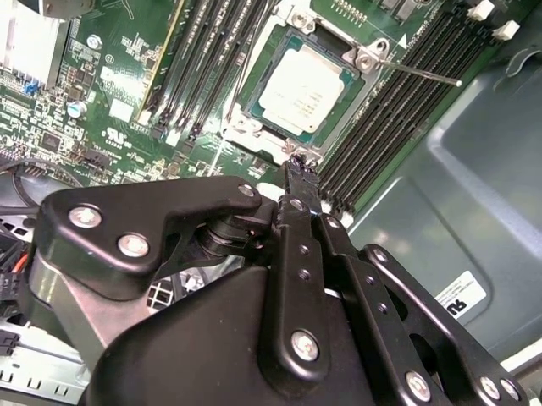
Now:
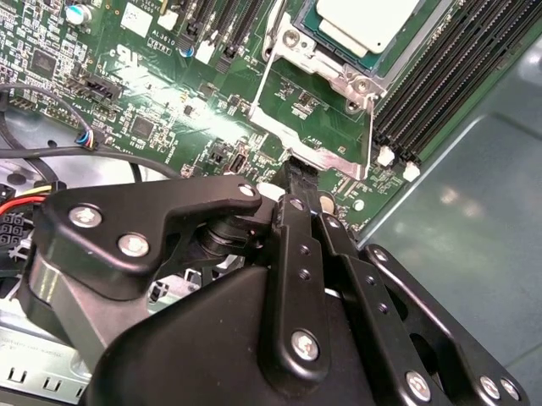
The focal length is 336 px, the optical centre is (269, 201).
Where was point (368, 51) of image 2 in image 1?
[303, 131]
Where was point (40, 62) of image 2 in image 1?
[48, 141]
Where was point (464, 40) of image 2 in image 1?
[380, 120]
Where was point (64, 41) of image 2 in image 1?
[66, 126]
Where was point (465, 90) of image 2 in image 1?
[387, 156]
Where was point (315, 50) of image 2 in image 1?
[262, 130]
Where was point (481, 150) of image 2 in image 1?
[397, 206]
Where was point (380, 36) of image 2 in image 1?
[311, 121]
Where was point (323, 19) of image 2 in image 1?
[265, 109]
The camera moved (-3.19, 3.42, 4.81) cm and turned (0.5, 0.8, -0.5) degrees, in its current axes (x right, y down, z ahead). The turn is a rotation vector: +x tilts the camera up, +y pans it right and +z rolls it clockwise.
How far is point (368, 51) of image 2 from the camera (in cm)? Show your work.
Match in image 1: (303, 131)
Lens distortion: small
Corrected for the turn = (303, 131) rotated by (-0.5, -0.8, 0.5) degrees = (299, 134)
Disparity in y = 134 - 51 = 83 px
Pixels from centre = 134 - 201 = -67 px
Depth = (focal length · move down - pixels from centre · move ahead) / disparity = (336 · 3.42 - (-67) · 4.81) / 83 = (1149.12 - (-322.27)) / 83 = 1471.39 / 83 = 17.7 cm
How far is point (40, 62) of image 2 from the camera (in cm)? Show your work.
Match in image 1: (48, 141)
Lens distortion: small
Corrected for the turn = (48, 141) rotated by (-0.5, -0.8, 0.5) degrees = (42, 142)
Disparity in y = 142 - 62 = 80 px
Pixels from centre = 142 - 201 = -59 px
Depth = (focal length · move down - pixels from centre · move ahead) / disparity = (336 · 3.42 - (-59) · 4.81) / 80 = (1149.12 - (-283.79)) / 80 = 1432.91 / 80 = 17.9 cm
